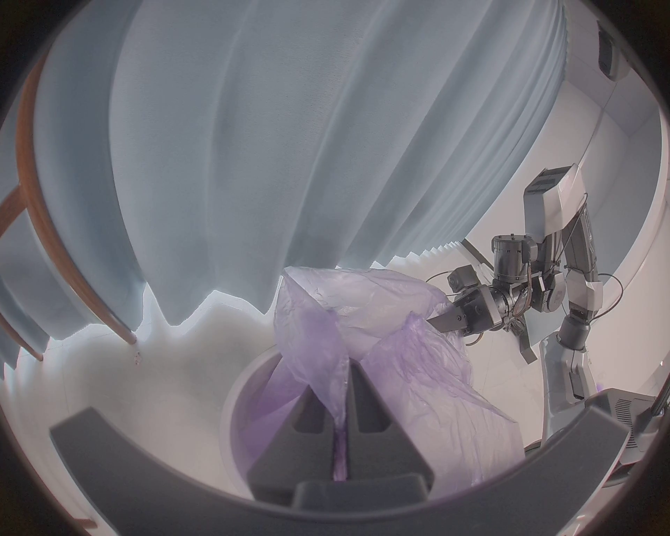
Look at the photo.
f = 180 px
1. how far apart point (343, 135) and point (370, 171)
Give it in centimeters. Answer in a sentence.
The straight-line distance between point (343, 135) and point (370, 171) is 8.1 centimeters.
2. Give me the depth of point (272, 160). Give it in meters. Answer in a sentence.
Point (272, 160) is at a depth of 0.208 meters.
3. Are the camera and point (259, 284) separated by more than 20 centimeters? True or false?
True
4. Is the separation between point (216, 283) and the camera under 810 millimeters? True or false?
True
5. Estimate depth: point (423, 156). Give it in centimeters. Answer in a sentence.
Point (423, 156) has a depth from the camera of 38.0 centimeters.
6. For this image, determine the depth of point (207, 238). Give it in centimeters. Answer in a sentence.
Measured from the camera, point (207, 238) is 30.8 centimeters away.
